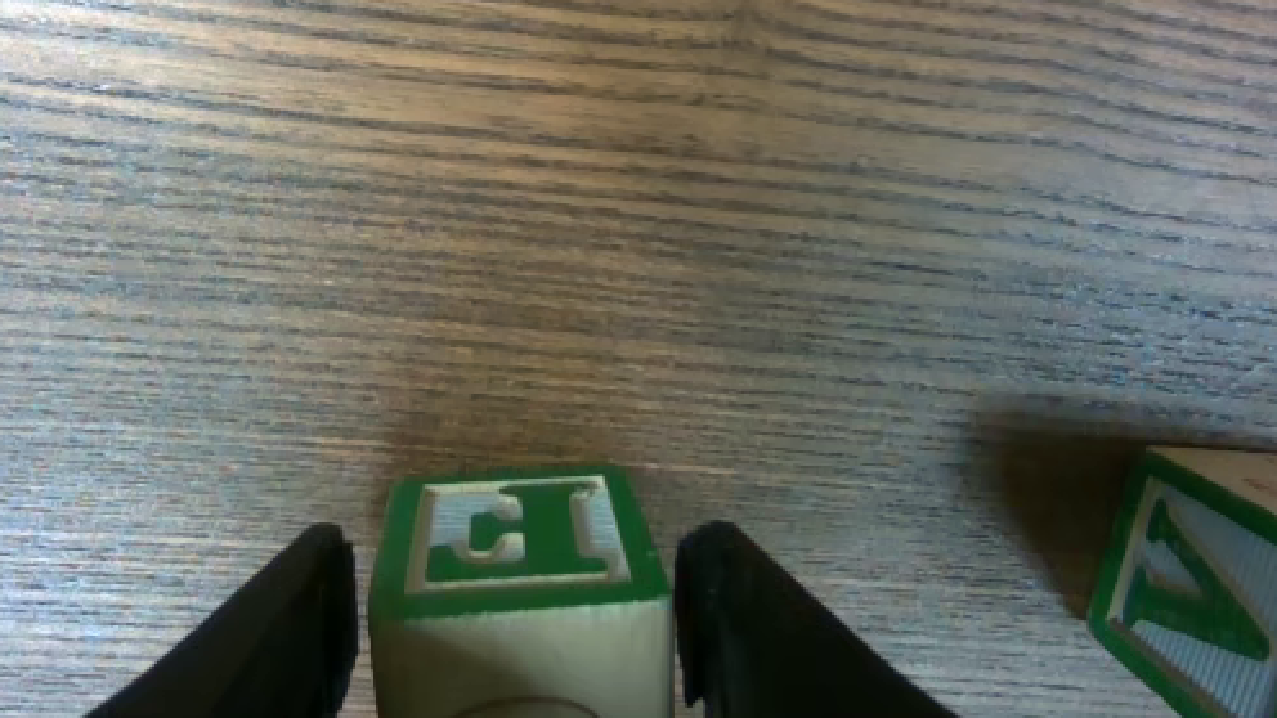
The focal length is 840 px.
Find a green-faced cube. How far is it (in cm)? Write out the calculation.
Location: (518, 603)
Edges: (372, 599), (668, 599)
Size in the image = 668 − 372 = 296 px
Actual size ≈ 2.8 cm
Distance from the camera = focal length × actual size / size in the image = 840 × 2.8 / 296 = 7.9 cm
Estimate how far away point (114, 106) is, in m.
0.094
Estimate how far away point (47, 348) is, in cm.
10.0
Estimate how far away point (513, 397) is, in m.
0.105
